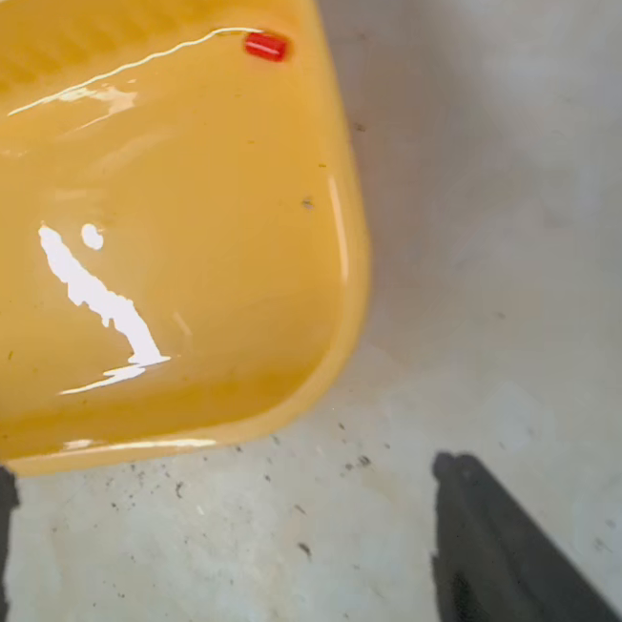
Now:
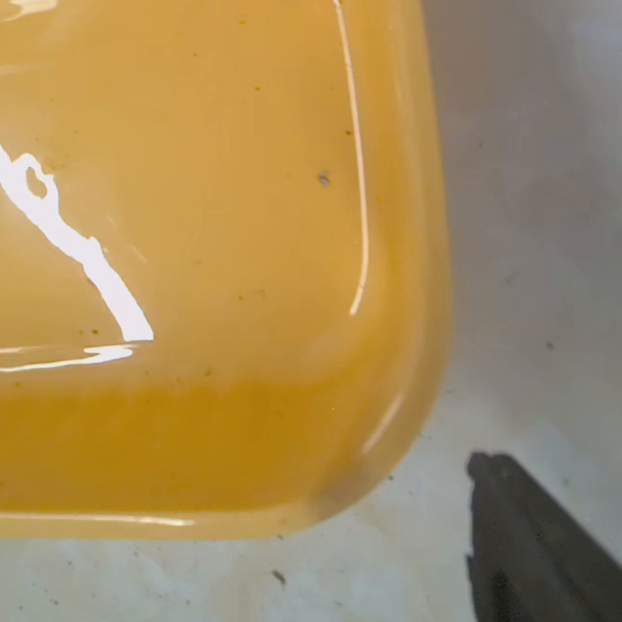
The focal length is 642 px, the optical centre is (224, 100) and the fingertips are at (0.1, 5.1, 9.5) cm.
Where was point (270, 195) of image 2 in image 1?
[267, 222]
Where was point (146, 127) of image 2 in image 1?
[171, 183]
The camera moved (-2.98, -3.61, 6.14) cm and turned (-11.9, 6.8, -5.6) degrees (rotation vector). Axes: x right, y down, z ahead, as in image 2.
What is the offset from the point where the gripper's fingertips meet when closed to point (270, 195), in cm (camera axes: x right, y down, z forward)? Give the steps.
In image 1: (267, 222)
Lens distortion: small
With the camera's turn undone = (267, 222) rotated by (11.9, -6.8, 5.6) degrees = (185, 87)
Parallax in y = 87 - 195 = -108 px
Pixels from centre = 87 - 100 = -13 px
Depth = (focal length * move down - pixels from centre * move ahead) / parallax = (642 * (-3.61) - (-13) * 6.14) / (-108) = (-2317.62 - (-79.82)) / (-108) = -2237.8 / (-108) = 20.7 cm
Right of the camera: about 1.5 cm
Down from the camera: about 2.8 cm
From the fingertips = (right, down, depth) - fingertips = (1.5, 2.8, 20.7) - (0.1, 5.1, 9.5) = (1.4, -2.3, 11.2) cm
Would the fingertips close on that exact spot? no
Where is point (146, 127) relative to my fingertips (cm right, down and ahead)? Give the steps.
In image 1: (171, 183)
Lens distortion: small
With the camera's turn undone = (171, 183) rotated by (11.9, -6.8, 5.6) degrees = (92, 40)
Parallax in y = 40 - 127 = -87 px
Pixels from centre = 40 - 100 = -60 px
Depth = (focal length * move down - pixels from centre * move ahead) / parallax = (642 * (-3.61) - (-60) * 6.14) / (-87) = (-2317.62 - (-368.4)) / (-87) = -1949.22 / (-87) = 22.4 cm
Right of the camera = (x - centre x) * depth / focal length = (146 - 224) * 22.4 / 642 = -2.7 cm
Down from the camera = (y - centre y) * depth / focal length = (127 - 100) * 22.4 / 642 = 0.9 cm
From the fingertips = (right, down, depth) - fingertips = (-2.7, 0.9, 22.4) - (0.1, 5.1, 9.5) = (-2.8, -4.2, 12.9) cm
Would the fingertips close on that exact spot? no
